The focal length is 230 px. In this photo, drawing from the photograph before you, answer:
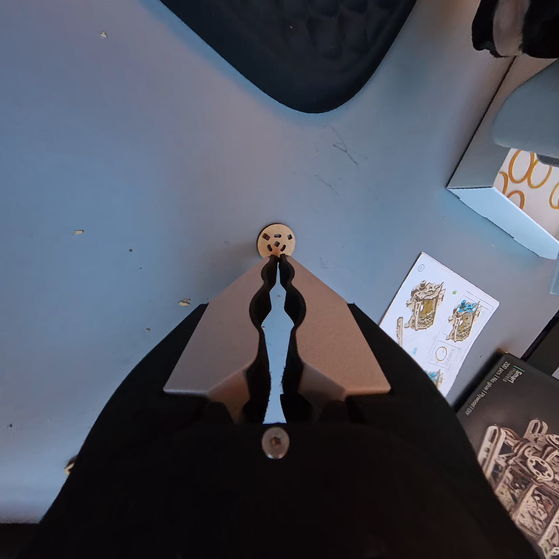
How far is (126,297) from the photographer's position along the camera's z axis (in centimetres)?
14.0

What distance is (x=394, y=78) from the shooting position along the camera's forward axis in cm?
14.6

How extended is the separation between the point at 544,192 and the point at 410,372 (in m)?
0.28

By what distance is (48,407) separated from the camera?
0.15 meters

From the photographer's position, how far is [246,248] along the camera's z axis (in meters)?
0.15

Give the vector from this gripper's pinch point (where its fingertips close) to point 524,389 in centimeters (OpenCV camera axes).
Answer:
(26.7, 13.3, 10.1)

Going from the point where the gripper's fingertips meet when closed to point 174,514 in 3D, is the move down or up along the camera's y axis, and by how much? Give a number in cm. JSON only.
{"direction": "down", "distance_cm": 5.4}

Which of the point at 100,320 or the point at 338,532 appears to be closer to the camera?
the point at 338,532

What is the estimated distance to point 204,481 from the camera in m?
0.04

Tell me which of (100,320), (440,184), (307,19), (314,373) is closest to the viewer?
(314,373)

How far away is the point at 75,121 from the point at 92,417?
17.6 cm

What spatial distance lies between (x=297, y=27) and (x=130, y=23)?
7.5 cm

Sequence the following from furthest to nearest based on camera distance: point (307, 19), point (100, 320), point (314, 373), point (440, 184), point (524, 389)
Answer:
1. point (524, 389)
2. point (440, 184)
3. point (100, 320)
4. point (307, 19)
5. point (314, 373)

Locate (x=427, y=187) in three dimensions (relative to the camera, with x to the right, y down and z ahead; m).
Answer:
(0.114, -0.071, 0.181)

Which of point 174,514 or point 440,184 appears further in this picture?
point 440,184

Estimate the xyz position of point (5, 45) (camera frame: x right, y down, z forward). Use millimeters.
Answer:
(-111, -95, 95)

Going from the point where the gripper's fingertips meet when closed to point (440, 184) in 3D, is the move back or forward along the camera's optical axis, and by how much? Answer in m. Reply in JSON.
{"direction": "forward", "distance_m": 0.030}

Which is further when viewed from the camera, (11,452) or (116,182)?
(11,452)

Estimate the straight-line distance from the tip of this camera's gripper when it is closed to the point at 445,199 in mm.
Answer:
149

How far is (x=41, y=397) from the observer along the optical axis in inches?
5.65

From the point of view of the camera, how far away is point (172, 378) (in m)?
0.07

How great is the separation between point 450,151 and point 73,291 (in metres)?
0.27

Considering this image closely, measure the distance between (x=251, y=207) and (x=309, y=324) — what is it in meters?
0.09

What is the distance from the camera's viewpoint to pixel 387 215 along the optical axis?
0.583 ft

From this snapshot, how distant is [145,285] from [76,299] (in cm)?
3.6

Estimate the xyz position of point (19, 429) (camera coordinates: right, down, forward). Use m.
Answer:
(-0.161, 0.093, 0.145)

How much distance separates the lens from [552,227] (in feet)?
0.79
